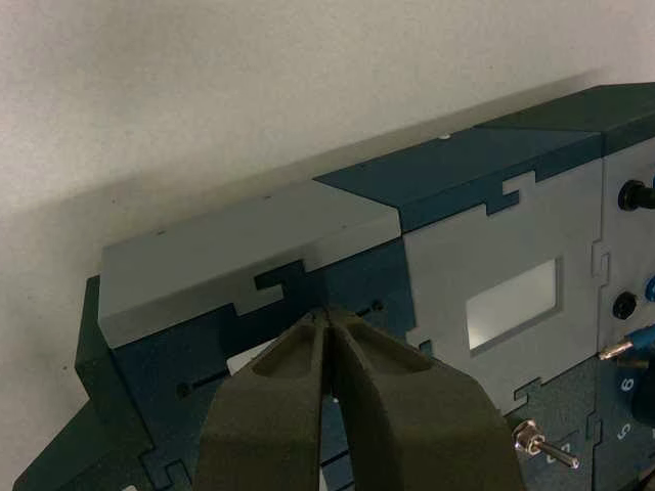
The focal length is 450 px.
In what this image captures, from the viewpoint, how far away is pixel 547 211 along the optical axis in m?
0.183

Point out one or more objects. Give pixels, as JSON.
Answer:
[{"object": "knob", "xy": [246, 358]}]

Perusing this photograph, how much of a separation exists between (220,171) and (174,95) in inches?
1.53

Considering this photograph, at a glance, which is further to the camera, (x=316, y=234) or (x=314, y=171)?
(x=314, y=171)

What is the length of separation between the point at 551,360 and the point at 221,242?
0.161 meters

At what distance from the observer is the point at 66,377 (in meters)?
0.200

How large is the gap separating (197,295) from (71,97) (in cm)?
11.1

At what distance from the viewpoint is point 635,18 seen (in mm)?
299

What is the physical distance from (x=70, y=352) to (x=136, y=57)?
13.7cm

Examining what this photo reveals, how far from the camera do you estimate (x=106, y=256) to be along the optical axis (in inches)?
6.60

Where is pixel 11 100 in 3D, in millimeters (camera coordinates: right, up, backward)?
(-125, 58, -166)

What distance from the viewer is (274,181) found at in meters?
0.221

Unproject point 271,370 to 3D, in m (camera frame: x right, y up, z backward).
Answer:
(-0.012, -0.026, -0.092)

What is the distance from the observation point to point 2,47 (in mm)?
161

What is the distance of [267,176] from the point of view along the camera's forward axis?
21.9 centimetres

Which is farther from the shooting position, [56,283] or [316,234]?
[56,283]

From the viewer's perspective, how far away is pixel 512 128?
222mm

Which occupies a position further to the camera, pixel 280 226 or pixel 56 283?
pixel 56 283
